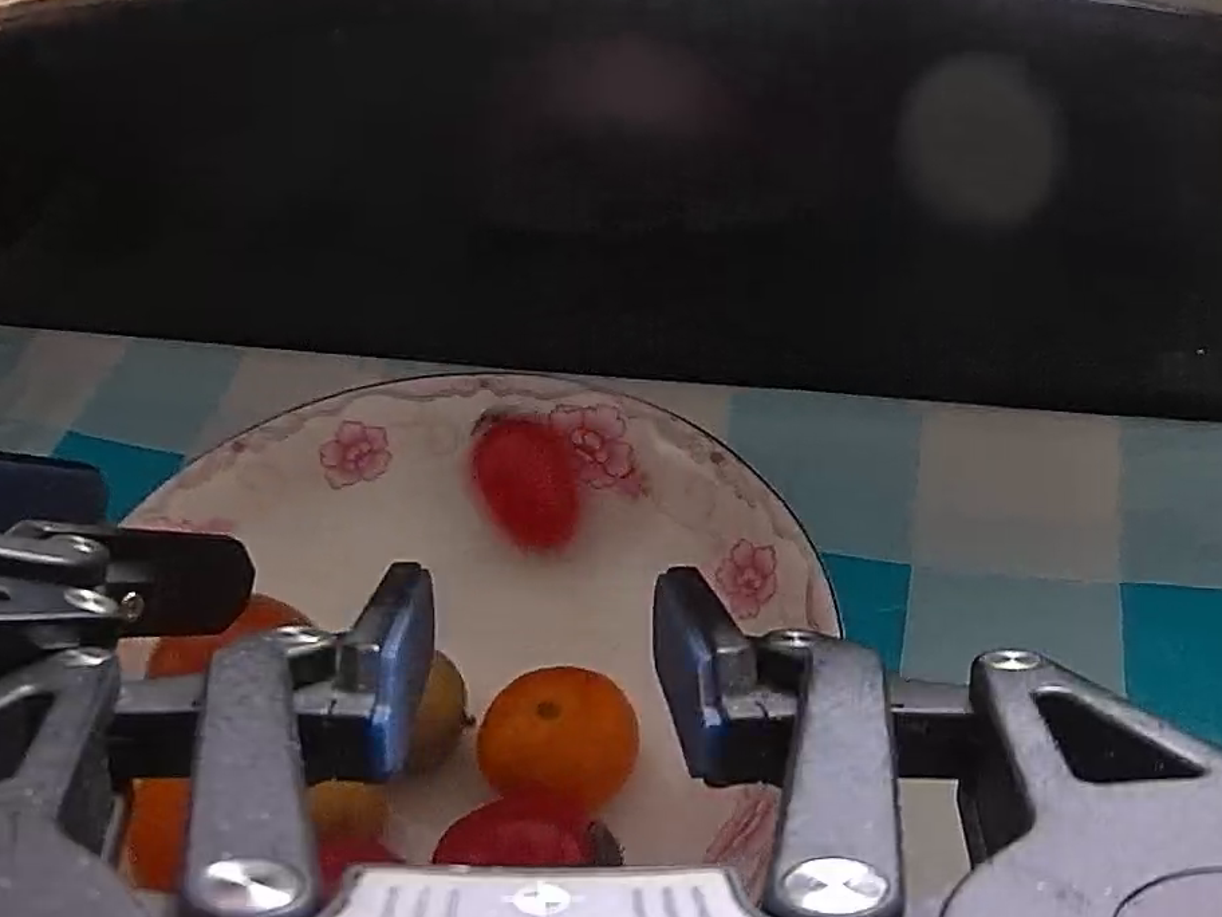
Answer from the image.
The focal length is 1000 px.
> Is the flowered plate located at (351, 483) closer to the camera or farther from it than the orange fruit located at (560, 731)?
Farther.
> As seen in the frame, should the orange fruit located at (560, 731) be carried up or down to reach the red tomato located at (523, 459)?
Up.
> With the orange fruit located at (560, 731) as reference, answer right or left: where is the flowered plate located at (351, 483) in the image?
Left.
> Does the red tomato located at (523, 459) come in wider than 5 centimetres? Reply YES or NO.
NO.
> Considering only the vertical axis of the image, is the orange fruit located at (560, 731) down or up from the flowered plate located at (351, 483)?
Down.
